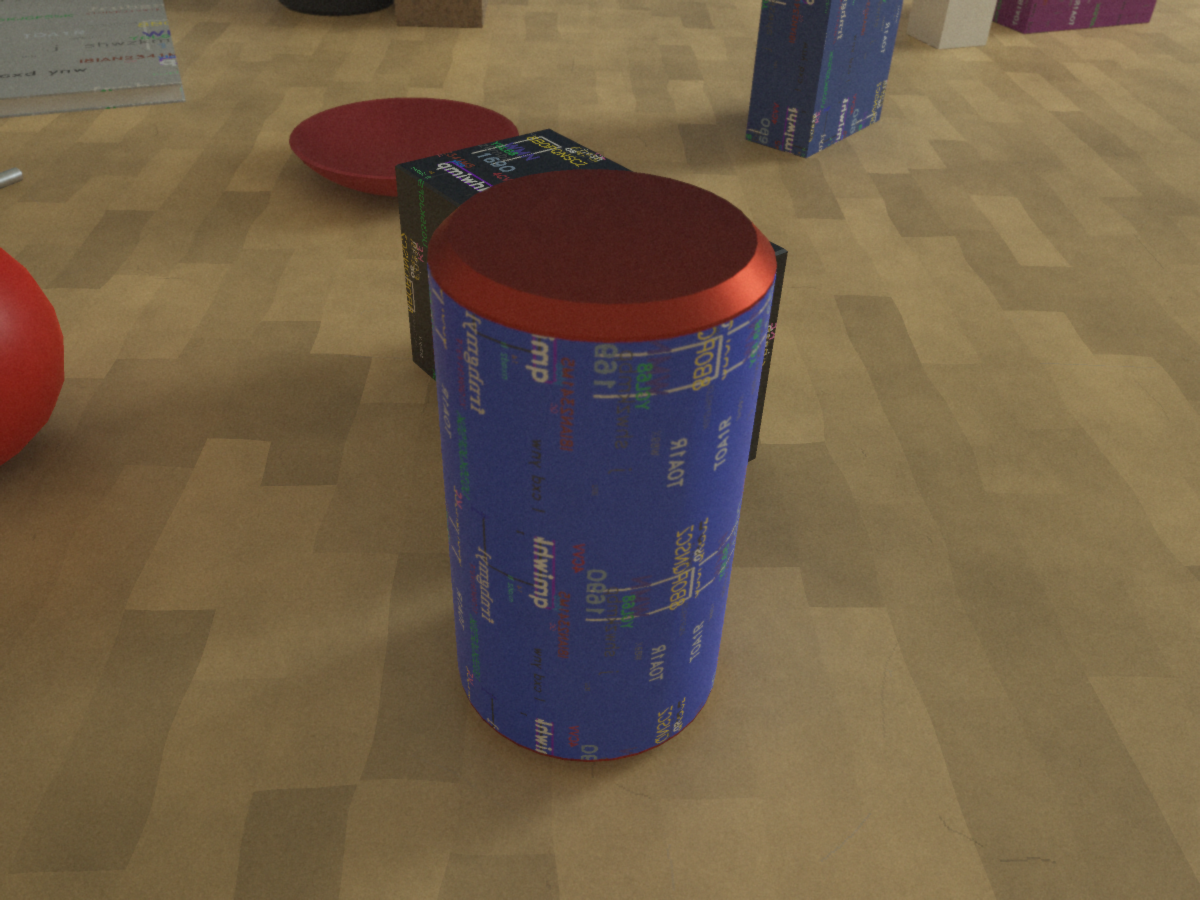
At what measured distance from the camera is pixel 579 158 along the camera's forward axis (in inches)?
13.43

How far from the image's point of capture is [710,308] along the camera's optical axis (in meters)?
0.17

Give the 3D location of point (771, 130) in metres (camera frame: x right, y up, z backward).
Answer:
(0.094, 0.174, -0.559)

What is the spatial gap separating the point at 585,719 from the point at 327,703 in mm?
69

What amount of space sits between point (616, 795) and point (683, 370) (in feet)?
0.36

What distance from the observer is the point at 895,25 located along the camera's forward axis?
56.9 cm

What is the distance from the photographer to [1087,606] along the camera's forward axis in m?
0.29

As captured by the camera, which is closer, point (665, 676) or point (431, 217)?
point (665, 676)

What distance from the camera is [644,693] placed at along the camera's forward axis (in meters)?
0.23

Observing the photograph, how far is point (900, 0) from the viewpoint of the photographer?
0.56 meters

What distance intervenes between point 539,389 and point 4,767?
0.535 feet

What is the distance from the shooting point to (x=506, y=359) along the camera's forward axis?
17.6 cm

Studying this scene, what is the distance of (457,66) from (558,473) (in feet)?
1.79

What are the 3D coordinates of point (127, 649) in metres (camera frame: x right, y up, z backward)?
(-0.122, -0.052, -0.265)

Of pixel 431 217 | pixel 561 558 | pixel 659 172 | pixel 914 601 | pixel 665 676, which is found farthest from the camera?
pixel 659 172

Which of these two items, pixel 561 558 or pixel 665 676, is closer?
pixel 561 558

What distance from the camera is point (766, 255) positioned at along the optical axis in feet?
0.62
